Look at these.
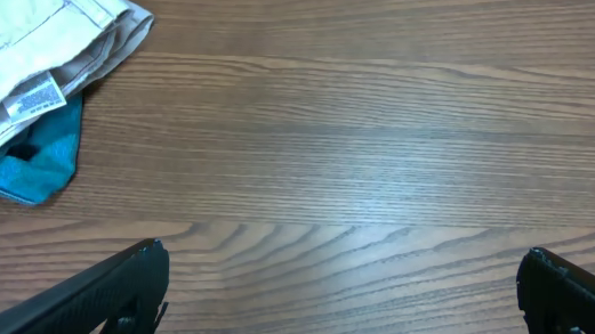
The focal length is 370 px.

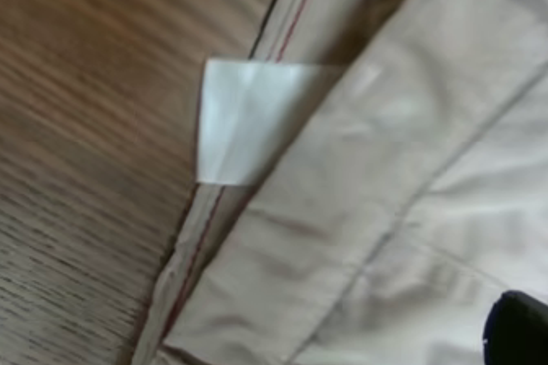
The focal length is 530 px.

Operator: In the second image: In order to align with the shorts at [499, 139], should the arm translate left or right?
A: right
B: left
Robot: A
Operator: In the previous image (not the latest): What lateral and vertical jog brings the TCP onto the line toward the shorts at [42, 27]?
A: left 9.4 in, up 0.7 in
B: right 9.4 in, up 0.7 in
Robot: A
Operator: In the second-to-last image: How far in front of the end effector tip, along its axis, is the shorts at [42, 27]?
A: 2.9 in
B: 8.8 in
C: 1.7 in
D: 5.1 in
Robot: B
